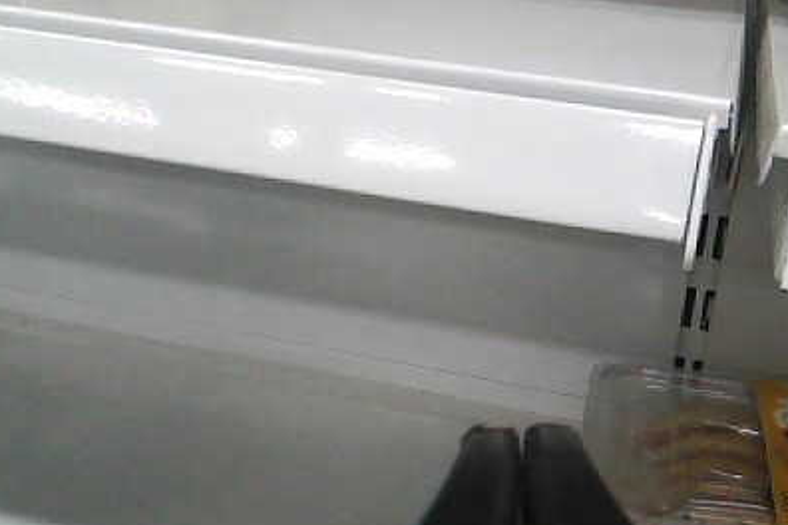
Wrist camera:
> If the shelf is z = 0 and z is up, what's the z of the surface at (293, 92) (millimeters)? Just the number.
293
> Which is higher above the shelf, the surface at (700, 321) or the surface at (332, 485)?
surface at (700, 321)
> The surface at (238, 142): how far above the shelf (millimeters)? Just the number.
280
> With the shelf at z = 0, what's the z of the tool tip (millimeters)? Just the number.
277
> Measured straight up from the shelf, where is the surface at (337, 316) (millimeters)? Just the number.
47
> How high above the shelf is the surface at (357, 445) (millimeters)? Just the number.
0
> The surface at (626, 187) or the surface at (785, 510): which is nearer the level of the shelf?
surface at (785, 510)
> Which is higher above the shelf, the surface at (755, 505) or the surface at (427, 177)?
surface at (427, 177)
